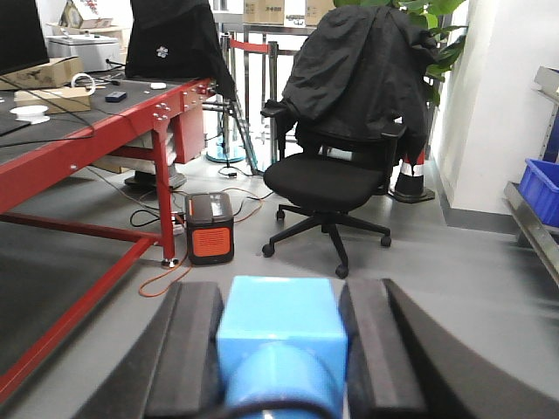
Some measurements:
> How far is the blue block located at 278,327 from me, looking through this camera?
9.1 cm
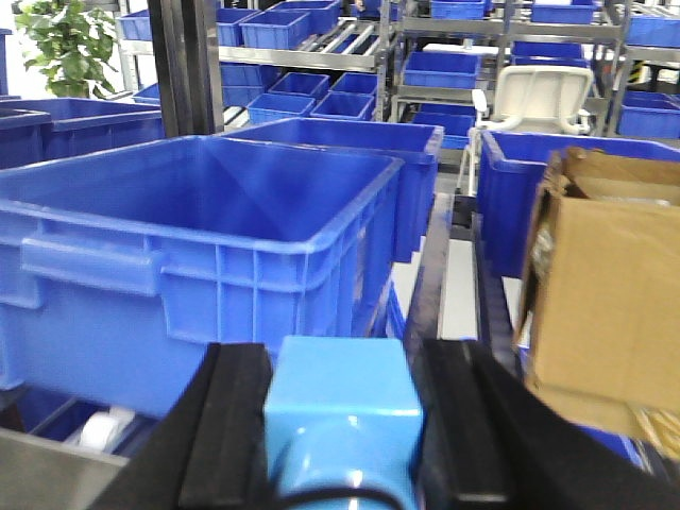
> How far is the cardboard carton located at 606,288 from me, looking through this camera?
40.0 cm
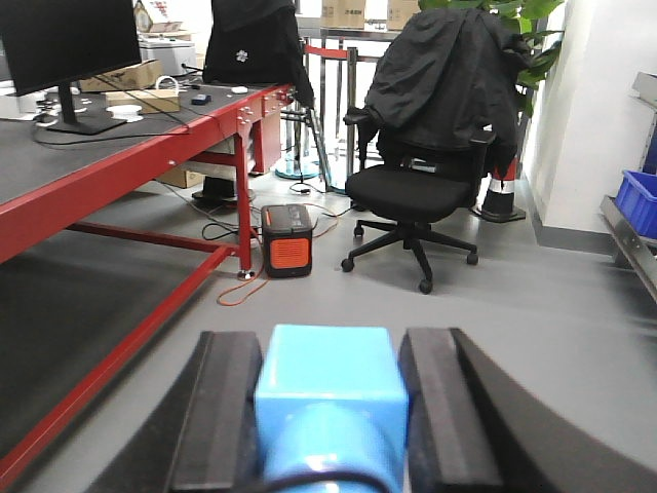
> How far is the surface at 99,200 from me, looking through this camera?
125.3 cm
